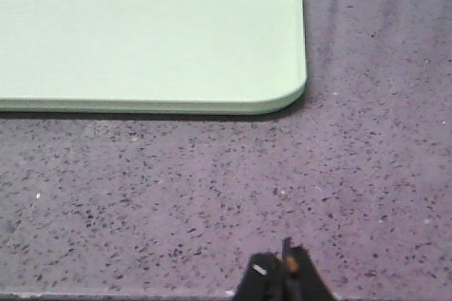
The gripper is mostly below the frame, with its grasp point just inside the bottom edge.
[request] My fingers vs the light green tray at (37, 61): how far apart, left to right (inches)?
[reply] 6.8 in left, roughly.
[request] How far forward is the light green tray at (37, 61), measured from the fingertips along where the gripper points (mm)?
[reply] Roughly 241 mm ahead of the tips.
